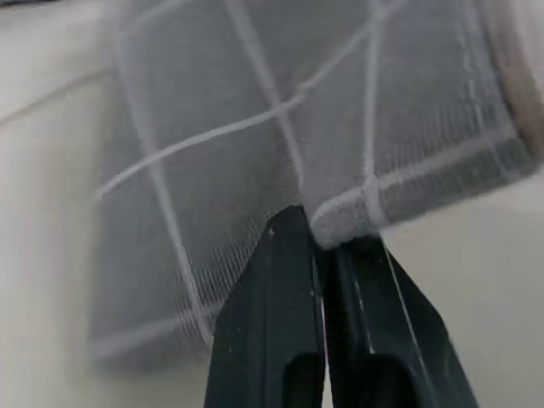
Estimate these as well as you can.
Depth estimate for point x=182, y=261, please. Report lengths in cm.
about 10.5 centimeters
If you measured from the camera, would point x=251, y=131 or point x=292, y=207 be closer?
point x=292, y=207
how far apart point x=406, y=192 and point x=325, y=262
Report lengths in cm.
about 1.7 centimeters
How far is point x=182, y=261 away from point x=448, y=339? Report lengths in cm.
about 6.4 centimeters
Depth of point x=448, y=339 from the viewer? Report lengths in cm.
about 6.1 centimeters
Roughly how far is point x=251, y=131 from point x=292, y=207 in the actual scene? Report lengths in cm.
about 3.8 centimeters
